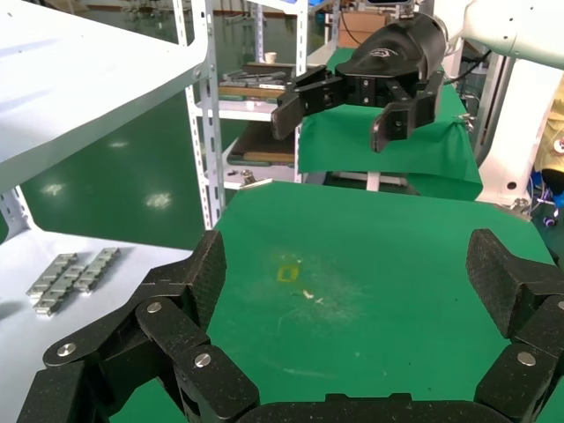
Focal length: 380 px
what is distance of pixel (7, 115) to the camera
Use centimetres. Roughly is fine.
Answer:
38
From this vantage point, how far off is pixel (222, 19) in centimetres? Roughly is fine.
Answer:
448
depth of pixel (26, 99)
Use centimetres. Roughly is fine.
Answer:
42
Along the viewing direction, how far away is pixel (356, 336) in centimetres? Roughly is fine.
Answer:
49
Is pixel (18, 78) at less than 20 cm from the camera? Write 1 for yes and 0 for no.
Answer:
0
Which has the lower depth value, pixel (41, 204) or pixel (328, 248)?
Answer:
pixel (328, 248)
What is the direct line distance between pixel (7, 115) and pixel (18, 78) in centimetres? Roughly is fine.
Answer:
10
